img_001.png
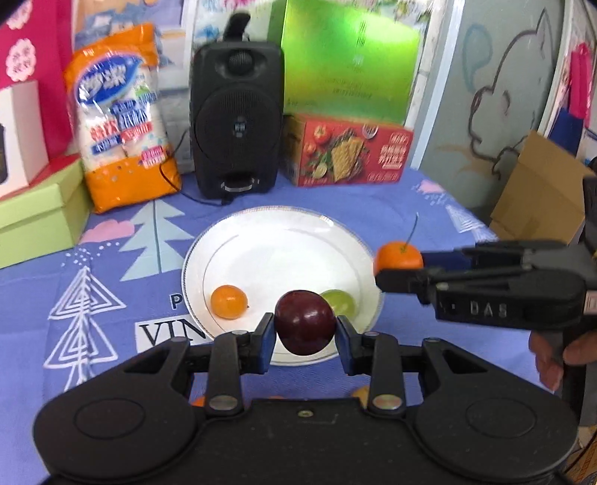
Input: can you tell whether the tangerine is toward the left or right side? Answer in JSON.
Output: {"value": "right"}
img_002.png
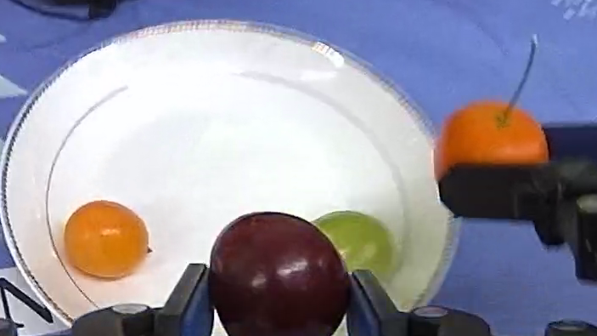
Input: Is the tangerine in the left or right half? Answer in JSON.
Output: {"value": "right"}
